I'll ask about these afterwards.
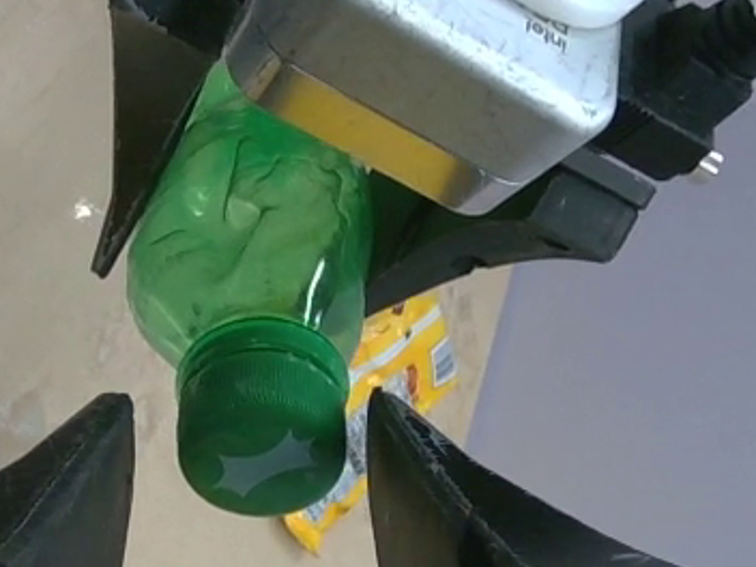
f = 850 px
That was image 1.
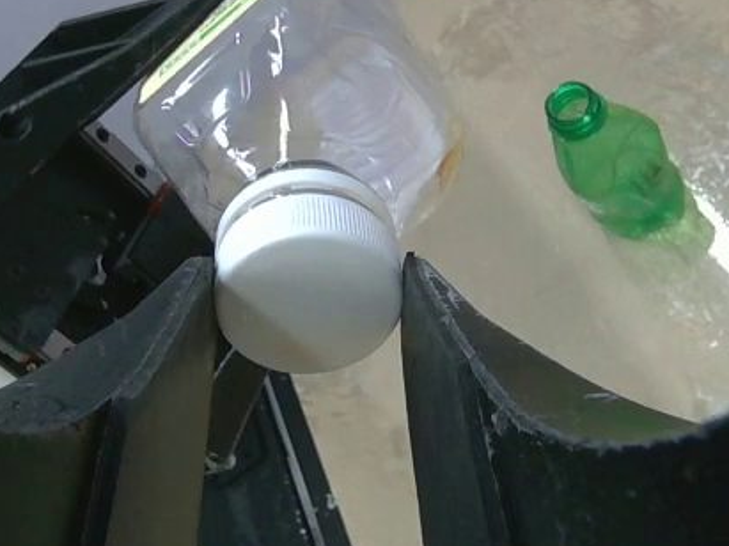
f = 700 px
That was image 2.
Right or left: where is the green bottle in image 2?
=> right
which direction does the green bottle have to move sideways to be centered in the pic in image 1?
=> right
